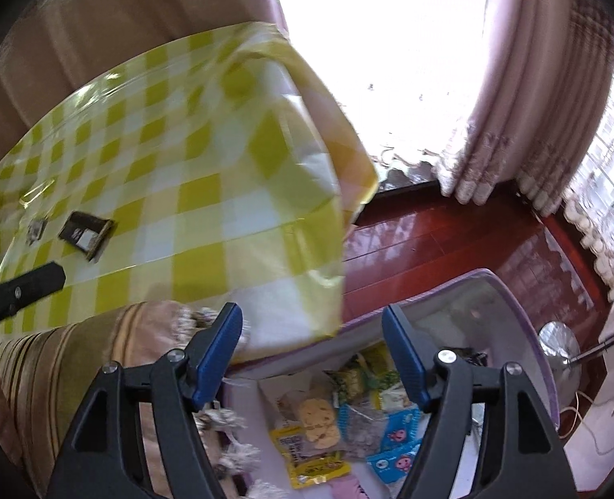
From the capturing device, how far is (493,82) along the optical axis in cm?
49.3

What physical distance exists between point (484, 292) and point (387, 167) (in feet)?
3.02

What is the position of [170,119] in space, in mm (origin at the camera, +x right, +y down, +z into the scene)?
(-258, -241, 370)

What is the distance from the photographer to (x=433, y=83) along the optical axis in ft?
2.40

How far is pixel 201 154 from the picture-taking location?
1.027ft

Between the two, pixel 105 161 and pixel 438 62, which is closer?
pixel 105 161

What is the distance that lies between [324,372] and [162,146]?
42.0 centimetres

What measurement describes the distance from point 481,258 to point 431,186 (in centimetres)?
41.1

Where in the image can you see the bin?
(522, 314)

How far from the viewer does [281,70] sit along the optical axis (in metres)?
0.22

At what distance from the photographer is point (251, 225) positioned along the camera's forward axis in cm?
24.1

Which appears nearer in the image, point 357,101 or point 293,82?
point 293,82

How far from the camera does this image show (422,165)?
3.459 ft

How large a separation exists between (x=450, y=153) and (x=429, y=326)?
0.85m

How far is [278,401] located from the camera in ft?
0.82

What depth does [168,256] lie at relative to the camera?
22.7 centimetres

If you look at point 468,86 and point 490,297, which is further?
point 468,86

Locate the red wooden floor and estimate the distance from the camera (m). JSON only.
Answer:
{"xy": [429, 250], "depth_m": 0.958}

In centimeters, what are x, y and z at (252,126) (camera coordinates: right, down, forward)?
(-6.1, -13.7, 25.0)
